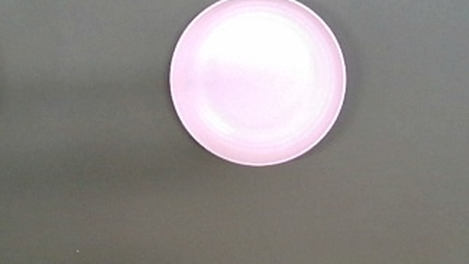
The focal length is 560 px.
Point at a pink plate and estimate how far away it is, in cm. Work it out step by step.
Location: (258, 69)
Opposite edges: (169, 79), (344, 79)
Size in the image = 344 - 169 = 175 px
Physical size ≈ 19.6 cm
Depth = focal length · physical size / size in the image = 560 · 19.6 / 175 = 62.7 cm
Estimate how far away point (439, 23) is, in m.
0.628
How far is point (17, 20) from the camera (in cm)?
63.3
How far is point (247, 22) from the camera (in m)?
0.623
